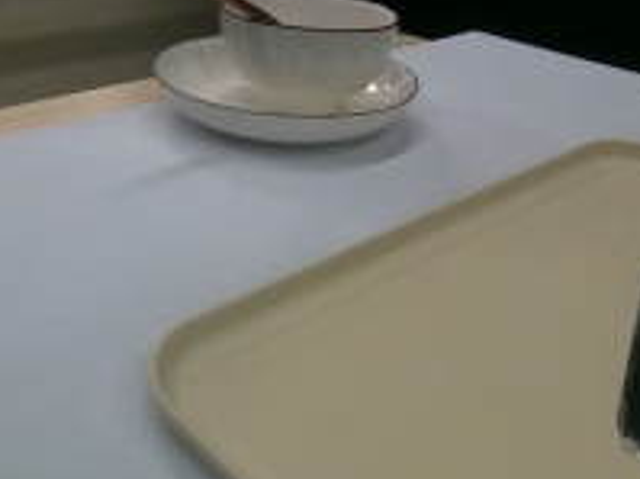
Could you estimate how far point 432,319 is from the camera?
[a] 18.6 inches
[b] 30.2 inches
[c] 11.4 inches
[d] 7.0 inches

[c]

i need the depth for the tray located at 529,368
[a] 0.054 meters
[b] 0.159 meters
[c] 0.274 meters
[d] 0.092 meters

[c]

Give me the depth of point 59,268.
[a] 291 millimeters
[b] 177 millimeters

[a]

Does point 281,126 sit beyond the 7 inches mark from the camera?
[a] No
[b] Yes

[b]

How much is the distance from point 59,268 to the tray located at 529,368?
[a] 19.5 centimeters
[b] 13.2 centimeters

[a]

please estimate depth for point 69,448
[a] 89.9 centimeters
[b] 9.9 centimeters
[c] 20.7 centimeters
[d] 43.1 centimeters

[c]

